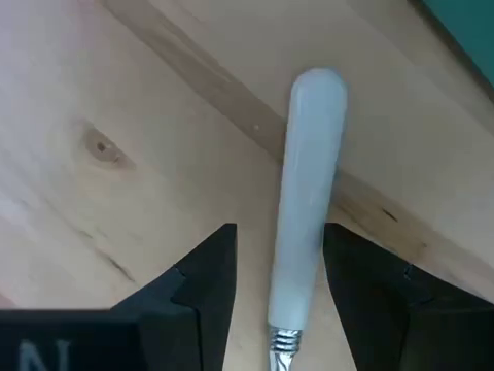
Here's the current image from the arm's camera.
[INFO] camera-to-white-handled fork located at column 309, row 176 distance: 11cm
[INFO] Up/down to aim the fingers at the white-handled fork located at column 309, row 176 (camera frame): up
